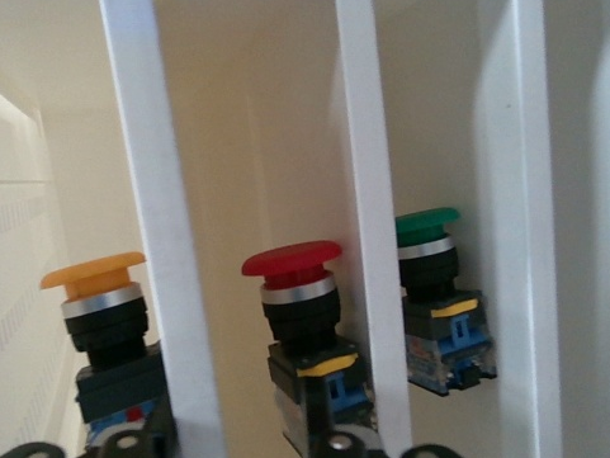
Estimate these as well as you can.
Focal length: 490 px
(1) depth from camera for the spot at (359, 438)
Options: 10.5 in | 5.0 in | 22.1 in
Solution: 5.0 in
(2) Estimate depth: the red-capped button near (292, 267).
Options: 6.9 in | 13.3 in
Solution: 6.9 in
(3) Next, the distance between the green-capped button near (426, 227) and the red-capped button near (292, 267).
Options: 2.9 in | 11.7 in | 5.8 in
Solution: 2.9 in
(4) Next: depth of the spot at (103, 248) minus depth of the green-capped button near (426, 227).
Options: 4.1 in | 8.5 in | 2.8 in | 5.9 in
Solution: 8.5 in
(5) Need the closer of the spot at (166, 237) and the spot at (113, 216) to the camera.
Options: the spot at (113, 216) | the spot at (166, 237)
Solution: the spot at (166, 237)
(6) Is the spot at (306, 80) less than 10 in out from the lens?
Options: No | Yes
Solution: Yes
(7) So how far is the spot at (306, 80) from the spot at (166, 237)?
Options: 3.3 in | 1.8 in | 6.2 in
Solution: 3.3 in
